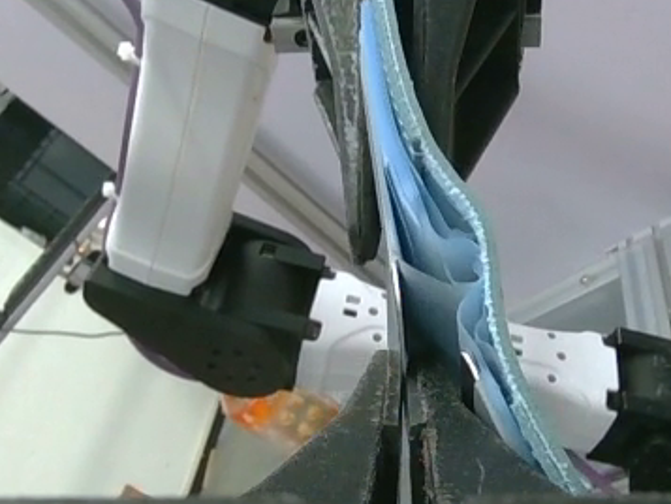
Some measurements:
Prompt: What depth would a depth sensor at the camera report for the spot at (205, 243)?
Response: Maybe 40.3 centimeters.

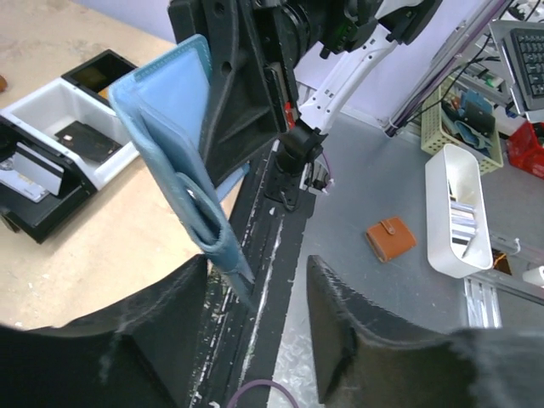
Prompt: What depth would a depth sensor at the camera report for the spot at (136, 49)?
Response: Maybe 78.2 centimeters.

